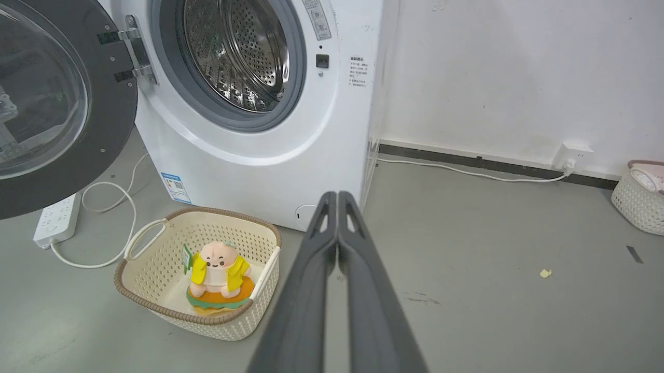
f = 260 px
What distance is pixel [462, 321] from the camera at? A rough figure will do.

56 centimeters

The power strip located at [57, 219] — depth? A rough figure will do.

75 centimeters

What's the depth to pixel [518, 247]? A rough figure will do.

72 centimeters

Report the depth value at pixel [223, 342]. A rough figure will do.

52 centimeters

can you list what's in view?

there's an open front-load washer, a basket with a plush toy in it, a power strip, a wall outlet with a cord, part of another basket and the gripper.

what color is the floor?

the floor is grey.

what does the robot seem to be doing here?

probably loading or unloading laundry

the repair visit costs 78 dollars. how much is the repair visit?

78 dollars

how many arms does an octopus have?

eight arms

